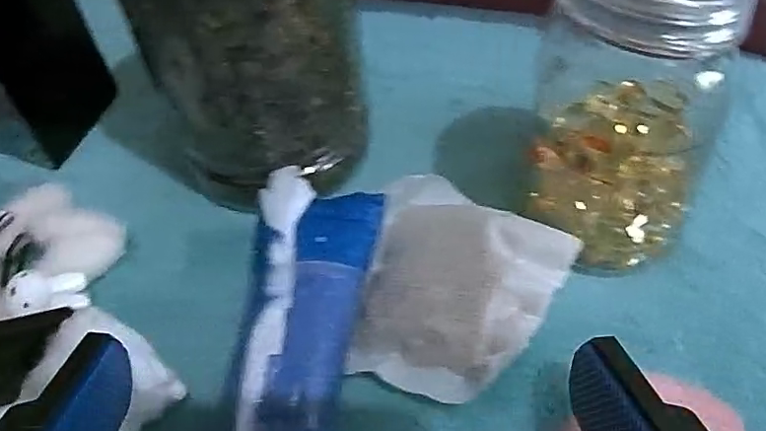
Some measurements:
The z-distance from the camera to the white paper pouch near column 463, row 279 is 127 mm.
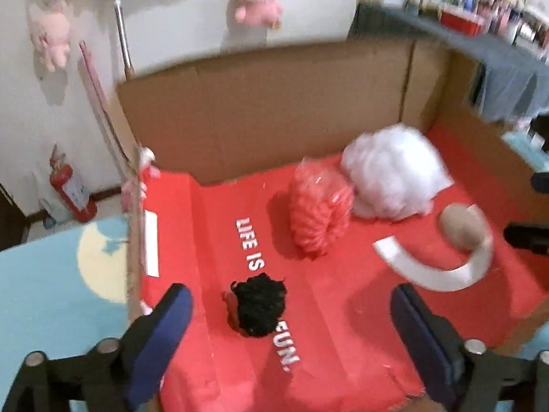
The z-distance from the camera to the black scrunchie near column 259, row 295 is 188 mm.
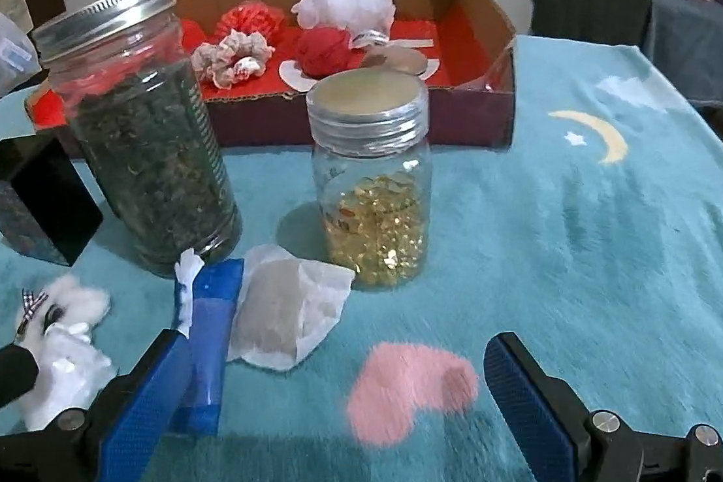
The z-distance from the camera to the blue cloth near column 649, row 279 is 144 mm.
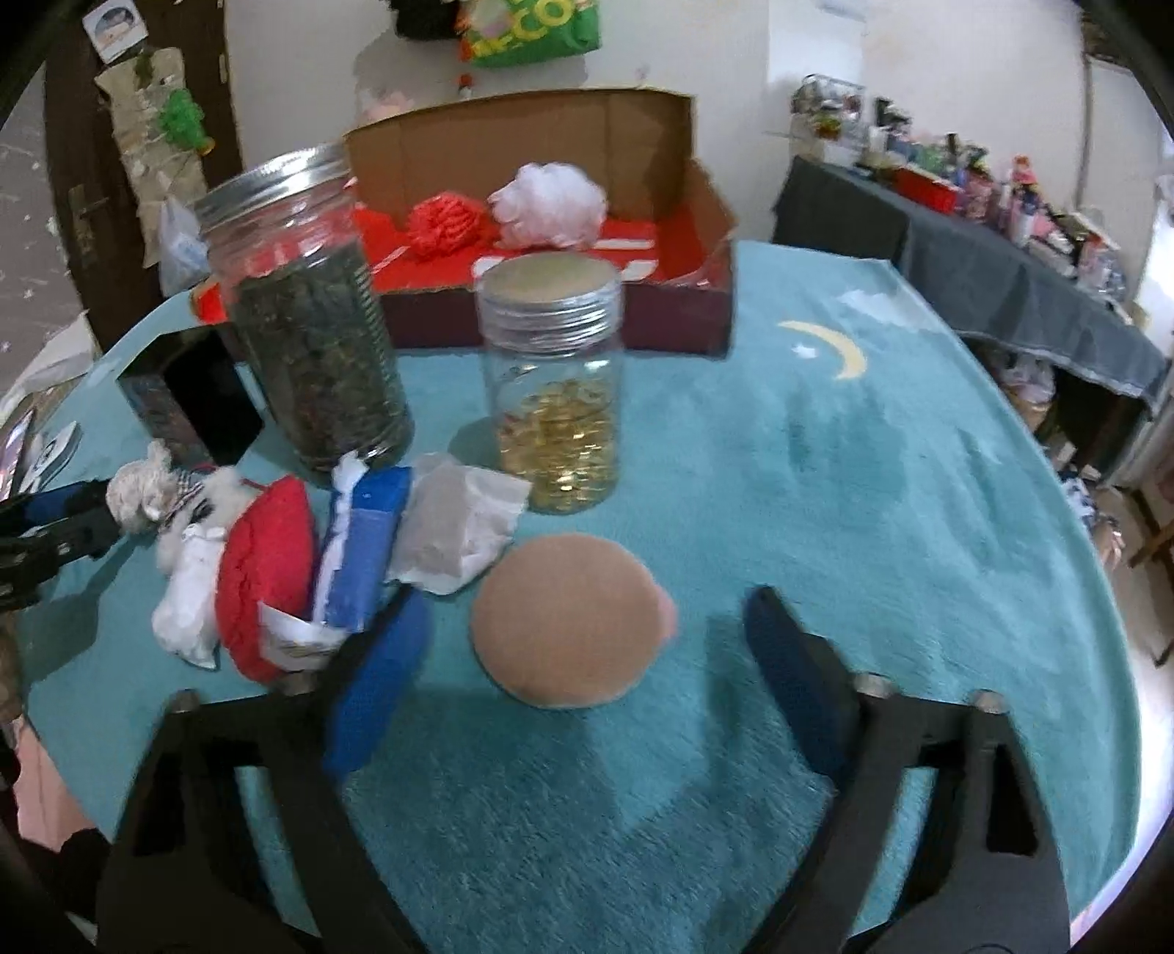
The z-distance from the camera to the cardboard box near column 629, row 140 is 340 mm.
